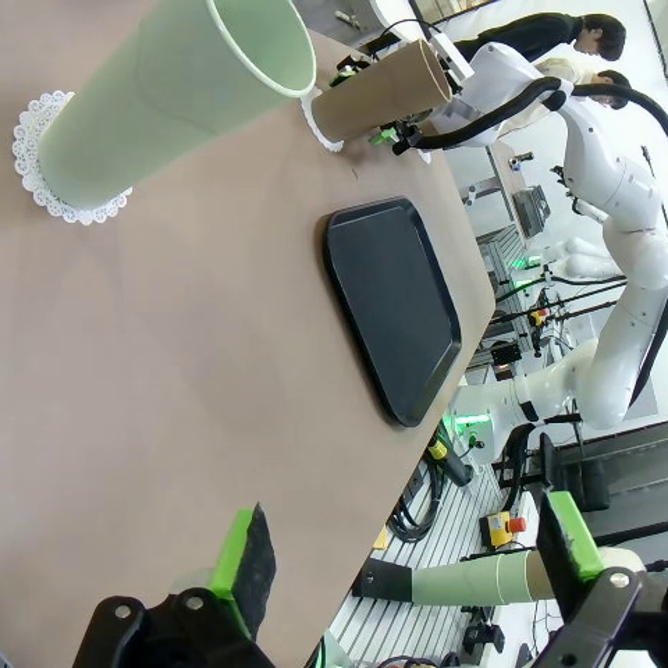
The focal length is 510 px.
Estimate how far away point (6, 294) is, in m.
0.197
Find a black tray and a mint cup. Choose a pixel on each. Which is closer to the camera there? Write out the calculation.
Black tray: pixel (380, 260), depth ≈ 70.0 cm
Mint cup: pixel (203, 66), depth ≈ 17.2 cm
Compare the depths: 17.2 < 70.0
Closer to the camera: mint cup
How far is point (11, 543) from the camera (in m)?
0.165
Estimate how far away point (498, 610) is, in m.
1.000
